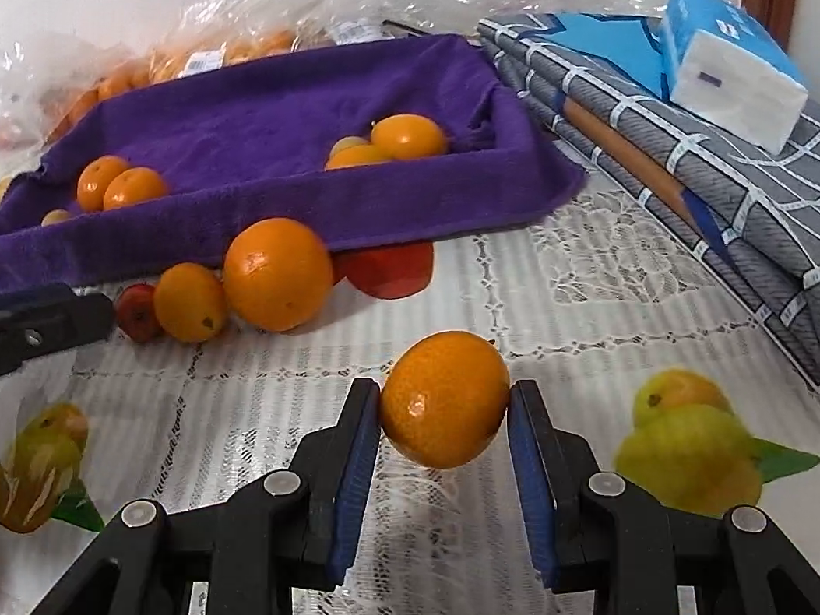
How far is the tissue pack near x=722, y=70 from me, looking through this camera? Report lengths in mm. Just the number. 237
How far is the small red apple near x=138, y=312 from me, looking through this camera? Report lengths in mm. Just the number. 174
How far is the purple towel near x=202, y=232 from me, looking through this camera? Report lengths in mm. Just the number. 200
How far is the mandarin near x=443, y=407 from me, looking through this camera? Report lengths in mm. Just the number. 105
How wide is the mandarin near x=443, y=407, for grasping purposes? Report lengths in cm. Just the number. 2.9
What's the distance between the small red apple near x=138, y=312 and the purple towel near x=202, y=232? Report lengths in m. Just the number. 0.048
